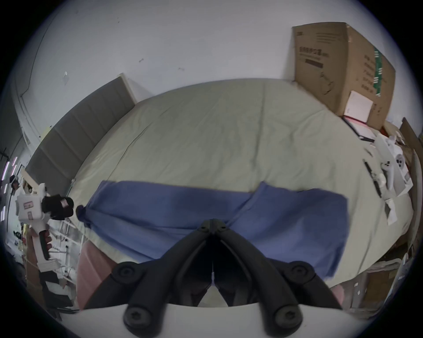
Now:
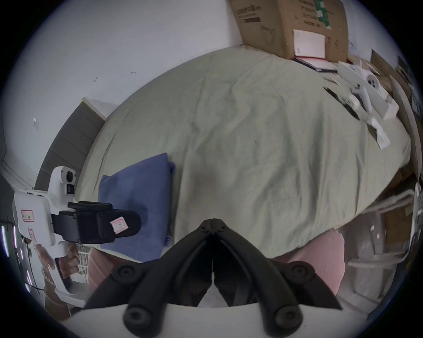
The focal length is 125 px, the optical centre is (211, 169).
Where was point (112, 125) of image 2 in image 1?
[145, 114]
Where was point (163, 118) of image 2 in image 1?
[215, 137]
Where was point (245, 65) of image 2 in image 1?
[301, 110]
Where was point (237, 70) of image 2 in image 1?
[294, 113]
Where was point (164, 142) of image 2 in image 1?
[217, 168]
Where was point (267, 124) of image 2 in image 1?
[320, 188]
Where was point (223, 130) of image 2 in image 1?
[285, 182]
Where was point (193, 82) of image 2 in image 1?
[250, 109]
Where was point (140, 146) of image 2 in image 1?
[183, 158]
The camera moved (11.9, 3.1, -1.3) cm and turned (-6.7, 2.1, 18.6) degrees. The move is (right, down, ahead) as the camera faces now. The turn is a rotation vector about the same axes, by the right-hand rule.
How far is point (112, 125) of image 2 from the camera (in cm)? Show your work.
Match in image 1: (145, 114)
Lens distortion: too large to triangulate
Depth: about 63.3 cm
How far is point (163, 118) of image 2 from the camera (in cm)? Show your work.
Match in image 1: (215, 137)
Lens distortion: too large to triangulate
Depth: about 36.7 cm
